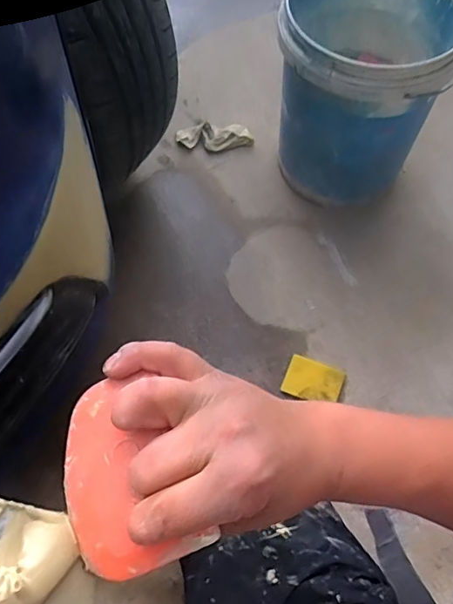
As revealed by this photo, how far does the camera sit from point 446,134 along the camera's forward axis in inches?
43.77

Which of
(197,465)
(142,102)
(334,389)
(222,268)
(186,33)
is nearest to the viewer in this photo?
(197,465)

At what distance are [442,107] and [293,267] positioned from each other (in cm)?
51.2

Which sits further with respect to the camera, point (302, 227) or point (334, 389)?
point (302, 227)

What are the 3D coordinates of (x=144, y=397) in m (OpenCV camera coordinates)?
(-0.043, 0.050, 0.261)

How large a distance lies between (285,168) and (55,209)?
738mm

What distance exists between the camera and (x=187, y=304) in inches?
37.97

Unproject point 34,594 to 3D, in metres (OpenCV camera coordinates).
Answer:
(-0.090, 0.137, 0.235)

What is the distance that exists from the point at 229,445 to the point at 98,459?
7.4 centimetres

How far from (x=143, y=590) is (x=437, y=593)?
0.461 metres

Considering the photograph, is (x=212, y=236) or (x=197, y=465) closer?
(x=197, y=465)

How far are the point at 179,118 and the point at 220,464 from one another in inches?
41.77

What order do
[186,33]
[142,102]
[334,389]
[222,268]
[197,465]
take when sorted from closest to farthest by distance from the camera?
1. [197,465]
2. [142,102]
3. [334,389]
4. [222,268]
5. [186,33]

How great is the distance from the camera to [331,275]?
1.001 metres

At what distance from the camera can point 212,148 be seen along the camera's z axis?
1139 millimetres

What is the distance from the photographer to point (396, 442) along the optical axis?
12.44 inches

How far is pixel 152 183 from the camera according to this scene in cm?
110.4

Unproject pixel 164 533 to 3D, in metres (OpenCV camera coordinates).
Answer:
(-0.031, 0.115, 0.249)

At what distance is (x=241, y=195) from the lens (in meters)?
1.099

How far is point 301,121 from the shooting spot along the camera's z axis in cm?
90.1

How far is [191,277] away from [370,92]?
17.98 inches

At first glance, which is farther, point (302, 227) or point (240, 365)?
point (302, 227)

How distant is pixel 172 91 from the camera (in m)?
0.830
